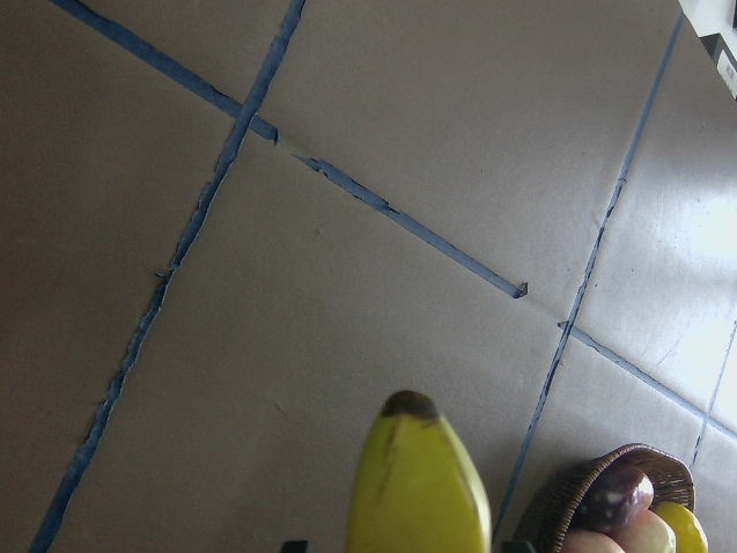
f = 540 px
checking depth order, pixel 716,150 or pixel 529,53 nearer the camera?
Pixel 529,53.
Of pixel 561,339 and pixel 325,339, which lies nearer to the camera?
Pixel 325,339.
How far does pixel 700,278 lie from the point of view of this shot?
72.5 cm.
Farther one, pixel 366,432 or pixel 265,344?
Pixel 366,432.
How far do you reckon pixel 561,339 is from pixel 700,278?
30.7 cm.
